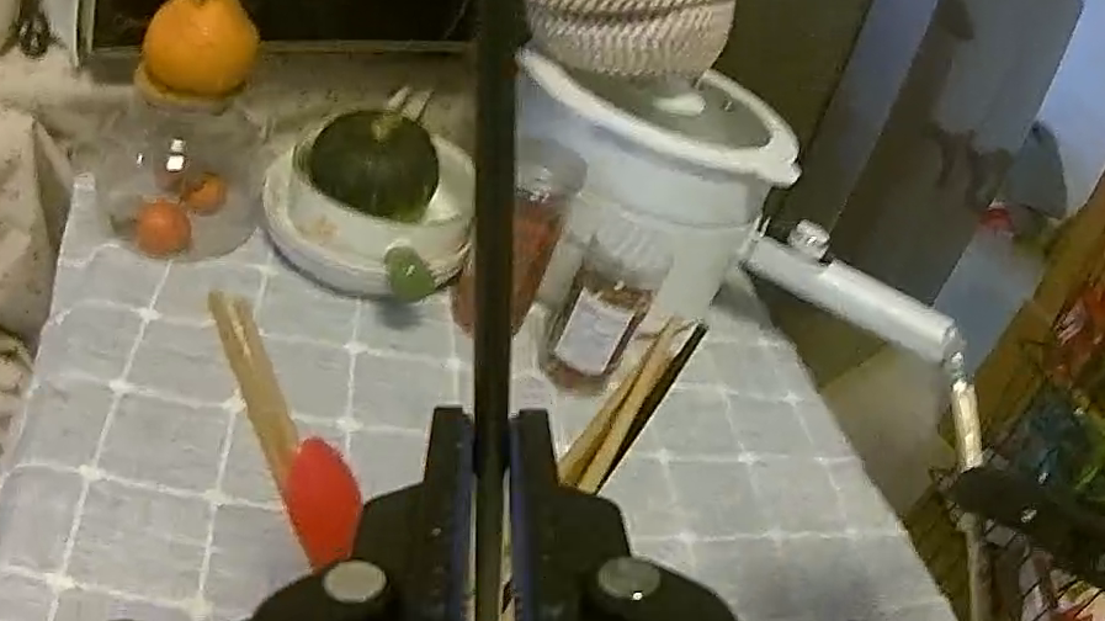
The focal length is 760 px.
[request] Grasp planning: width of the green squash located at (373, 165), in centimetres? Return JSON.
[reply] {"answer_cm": 9.8}
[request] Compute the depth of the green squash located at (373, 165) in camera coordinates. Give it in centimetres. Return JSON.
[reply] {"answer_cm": 54.4}
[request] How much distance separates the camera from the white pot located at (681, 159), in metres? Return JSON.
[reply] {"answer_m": 0.506}
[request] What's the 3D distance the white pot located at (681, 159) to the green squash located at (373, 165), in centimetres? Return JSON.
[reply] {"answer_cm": 21.9}
